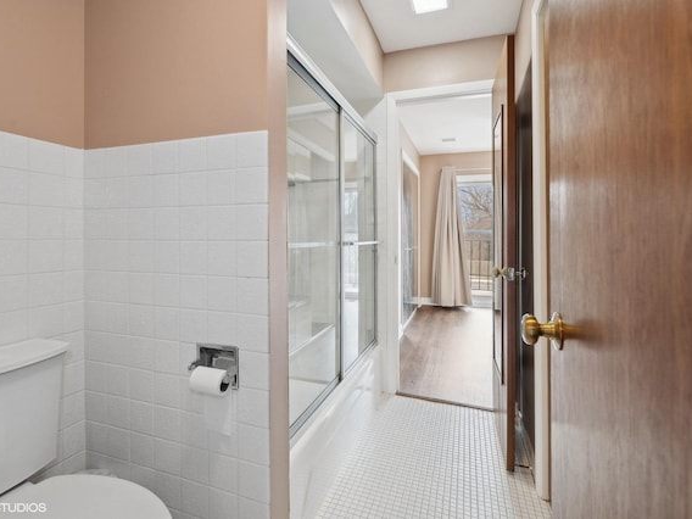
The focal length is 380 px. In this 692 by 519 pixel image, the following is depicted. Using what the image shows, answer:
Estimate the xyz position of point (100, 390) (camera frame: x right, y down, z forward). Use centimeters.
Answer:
(-87, 46, 133)

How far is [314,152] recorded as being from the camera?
6.44 feet

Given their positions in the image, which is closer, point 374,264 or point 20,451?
point 20,451

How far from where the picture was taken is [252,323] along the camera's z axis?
1.13 m

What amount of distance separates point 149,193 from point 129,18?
59cm

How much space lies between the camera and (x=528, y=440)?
210 cm

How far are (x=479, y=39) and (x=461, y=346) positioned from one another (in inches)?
108

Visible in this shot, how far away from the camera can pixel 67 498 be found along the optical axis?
39.1 inches

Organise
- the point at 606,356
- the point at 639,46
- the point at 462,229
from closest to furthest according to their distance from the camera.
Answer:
1. the point at 639,46
2. the point at 606,356
3. the point at 462,229

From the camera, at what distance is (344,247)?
2.19m

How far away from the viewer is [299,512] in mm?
1413

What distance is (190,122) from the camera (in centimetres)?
119

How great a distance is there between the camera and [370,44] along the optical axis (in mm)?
2397

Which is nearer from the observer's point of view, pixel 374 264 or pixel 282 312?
pixel 282 312

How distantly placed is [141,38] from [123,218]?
0.60m

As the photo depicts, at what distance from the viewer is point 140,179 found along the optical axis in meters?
1.25

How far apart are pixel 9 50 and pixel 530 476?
2598 mm

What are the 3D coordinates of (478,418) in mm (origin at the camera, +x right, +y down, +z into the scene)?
(823, 993, 2410)

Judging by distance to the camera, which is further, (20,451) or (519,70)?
(519,70)

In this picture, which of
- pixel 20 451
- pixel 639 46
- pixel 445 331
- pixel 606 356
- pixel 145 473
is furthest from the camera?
pixel 445 331

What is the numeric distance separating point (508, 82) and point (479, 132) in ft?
11.2

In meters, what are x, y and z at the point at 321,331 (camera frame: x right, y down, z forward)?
(-0.14, 0.40, 2.08)

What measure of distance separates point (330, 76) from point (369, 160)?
61 cm
